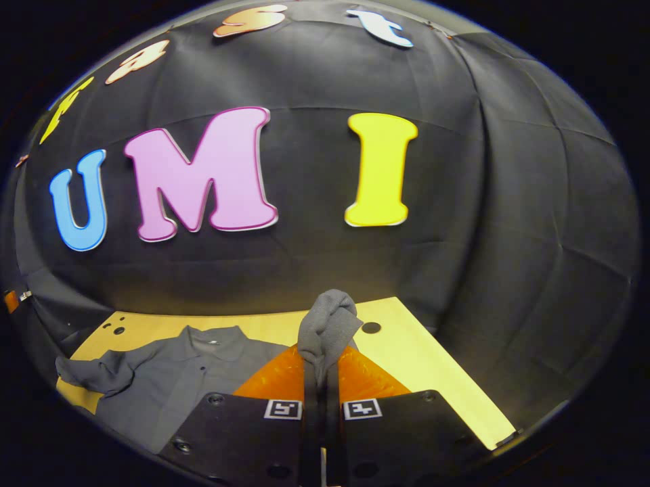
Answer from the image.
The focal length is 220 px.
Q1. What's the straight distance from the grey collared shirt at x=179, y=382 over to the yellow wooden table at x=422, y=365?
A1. Somewhere around 54.7 cm.

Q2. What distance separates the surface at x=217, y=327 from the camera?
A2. 53.8 cm, roughly.

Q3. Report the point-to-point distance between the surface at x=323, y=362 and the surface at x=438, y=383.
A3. I'd say 37.9 cm.

